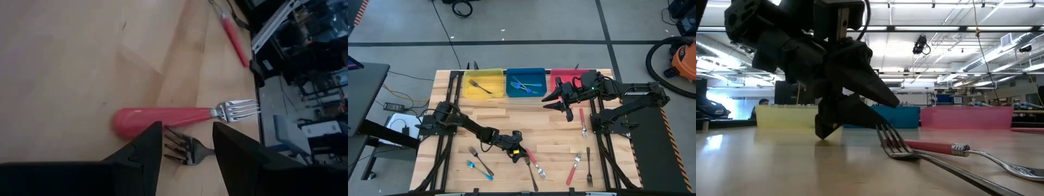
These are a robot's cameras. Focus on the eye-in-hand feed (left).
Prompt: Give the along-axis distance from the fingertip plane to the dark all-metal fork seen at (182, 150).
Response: 29 mm.

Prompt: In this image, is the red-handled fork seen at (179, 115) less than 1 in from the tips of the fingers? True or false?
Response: False.

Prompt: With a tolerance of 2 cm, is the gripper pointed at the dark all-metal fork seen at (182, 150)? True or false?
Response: False.

